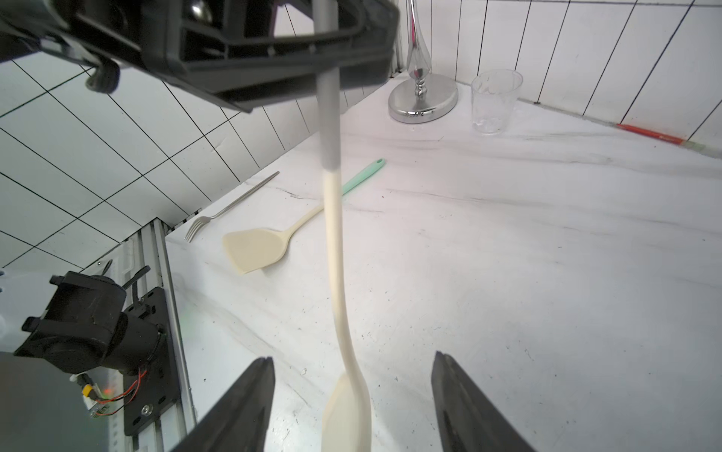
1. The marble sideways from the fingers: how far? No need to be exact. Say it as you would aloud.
right: twenty-three centimetres
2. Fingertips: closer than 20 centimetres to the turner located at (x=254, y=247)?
no
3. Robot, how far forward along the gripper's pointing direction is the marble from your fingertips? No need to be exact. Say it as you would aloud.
twenty-two centimetres
